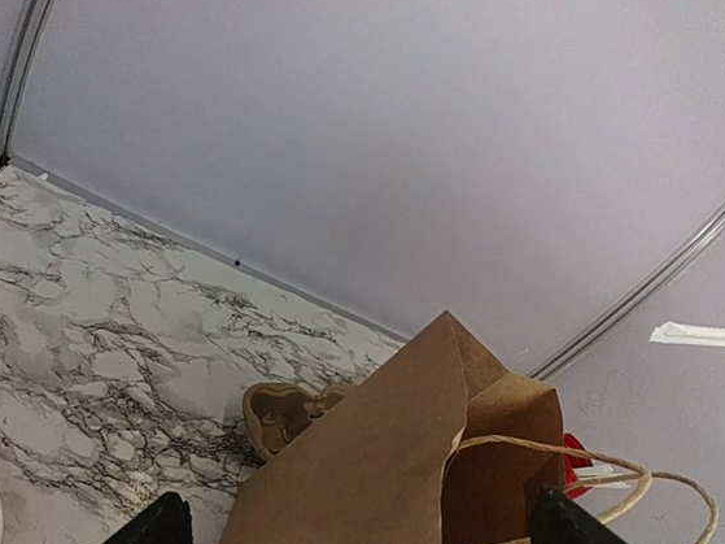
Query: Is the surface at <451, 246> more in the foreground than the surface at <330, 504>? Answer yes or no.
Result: No
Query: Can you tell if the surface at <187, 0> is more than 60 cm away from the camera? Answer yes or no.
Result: No
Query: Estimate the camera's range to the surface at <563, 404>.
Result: Approx. 94 cm
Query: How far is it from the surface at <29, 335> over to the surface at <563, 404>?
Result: Approx. 104 cm
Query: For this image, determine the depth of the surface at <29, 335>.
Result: Approx. 36 cm
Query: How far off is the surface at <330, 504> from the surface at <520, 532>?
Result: Approx. 12 cm
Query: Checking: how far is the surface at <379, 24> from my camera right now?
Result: Approx. 49 cm
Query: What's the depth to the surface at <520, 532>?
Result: Approx. 23 cm
